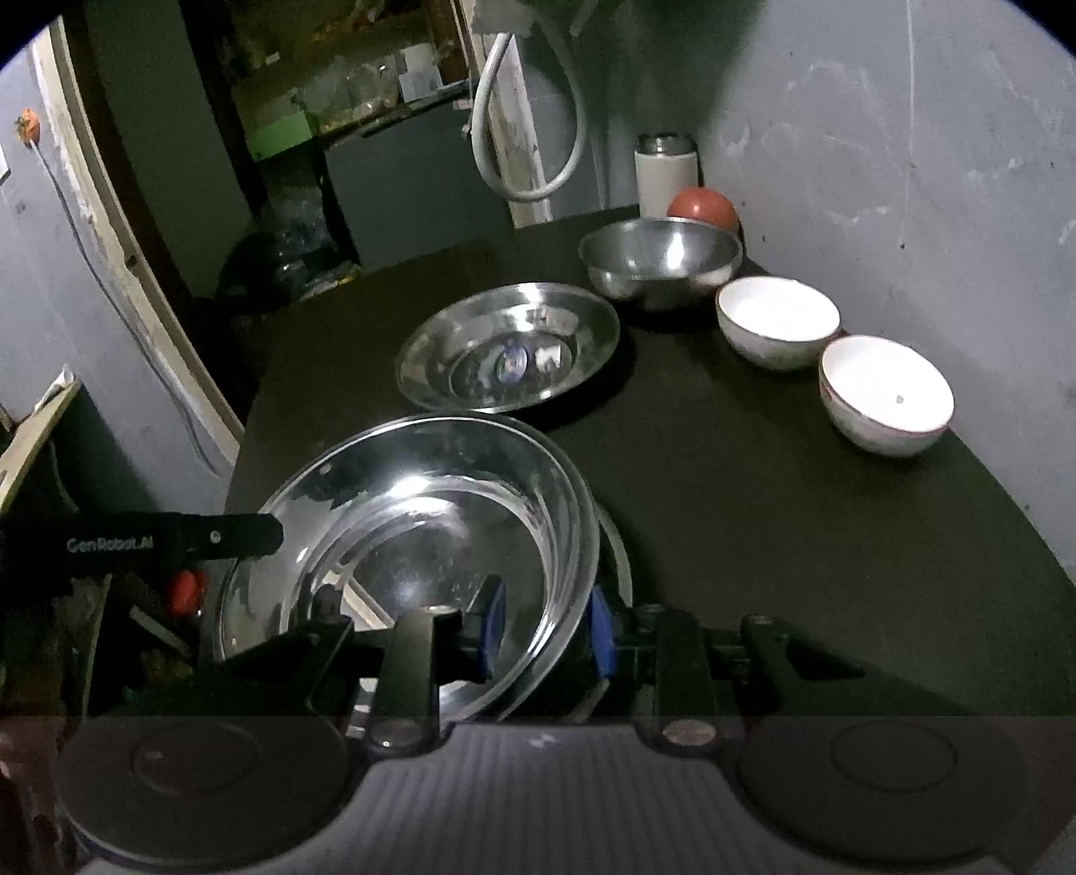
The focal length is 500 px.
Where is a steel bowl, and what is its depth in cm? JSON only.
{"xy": [510, 347], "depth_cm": 37.0}
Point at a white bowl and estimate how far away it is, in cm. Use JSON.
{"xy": [887, 399], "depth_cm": 25.6}
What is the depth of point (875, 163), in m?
0.227
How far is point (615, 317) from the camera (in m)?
0.329
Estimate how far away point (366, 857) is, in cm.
3.3
